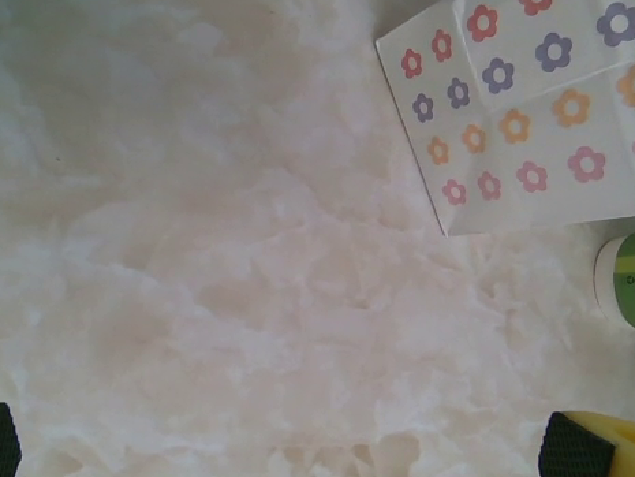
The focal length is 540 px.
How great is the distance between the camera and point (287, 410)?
240 millimetres

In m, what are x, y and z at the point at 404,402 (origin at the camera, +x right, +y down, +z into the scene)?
(0.043, 0.082, 0.272)

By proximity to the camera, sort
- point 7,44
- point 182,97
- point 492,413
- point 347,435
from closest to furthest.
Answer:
point 7,44 < point 182,97 < point 347,435 < point 492,413

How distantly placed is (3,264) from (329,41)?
0.185 meters

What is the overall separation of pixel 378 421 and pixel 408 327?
0.161 ft

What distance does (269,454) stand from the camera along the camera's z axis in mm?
233

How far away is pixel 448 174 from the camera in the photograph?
0.907 ft

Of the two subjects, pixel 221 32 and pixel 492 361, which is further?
pixel 492 361

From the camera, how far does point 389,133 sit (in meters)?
0.287

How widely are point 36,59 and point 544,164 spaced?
211mm

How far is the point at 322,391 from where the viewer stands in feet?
0.820

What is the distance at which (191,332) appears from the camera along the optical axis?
0.222 metres

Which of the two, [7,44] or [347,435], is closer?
[7,44]

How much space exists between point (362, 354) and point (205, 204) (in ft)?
0.344

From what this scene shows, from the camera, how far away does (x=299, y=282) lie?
9.86 inches

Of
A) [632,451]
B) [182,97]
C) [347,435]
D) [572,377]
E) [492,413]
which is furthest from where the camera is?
[572,377]

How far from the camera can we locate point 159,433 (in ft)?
0.692

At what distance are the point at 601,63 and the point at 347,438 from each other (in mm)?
187

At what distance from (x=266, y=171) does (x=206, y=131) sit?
0.033m

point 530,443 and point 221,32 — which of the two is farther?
point 530,443

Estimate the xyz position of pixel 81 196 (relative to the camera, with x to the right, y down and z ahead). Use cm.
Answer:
(-9.4, -1.7, 20.6)

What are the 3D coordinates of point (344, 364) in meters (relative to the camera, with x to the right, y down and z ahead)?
(0.013, 0.060, 0.257)

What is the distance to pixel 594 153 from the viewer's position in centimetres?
21.3
